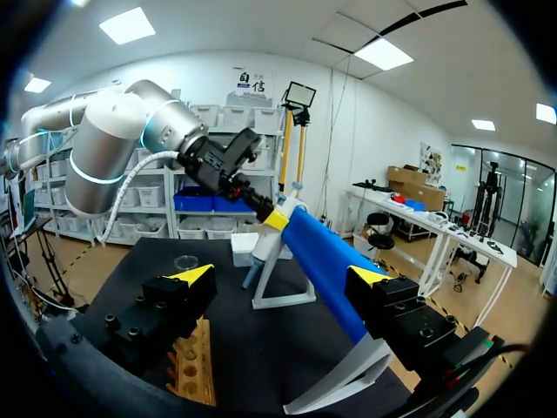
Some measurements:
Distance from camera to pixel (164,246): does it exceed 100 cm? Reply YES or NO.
NO.
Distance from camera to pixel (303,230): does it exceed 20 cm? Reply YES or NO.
YES.
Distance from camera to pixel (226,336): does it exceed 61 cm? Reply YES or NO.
NO.
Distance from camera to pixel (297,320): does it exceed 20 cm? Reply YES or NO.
YES.
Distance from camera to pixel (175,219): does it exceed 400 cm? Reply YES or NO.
NO.
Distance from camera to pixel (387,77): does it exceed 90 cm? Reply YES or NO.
YES.
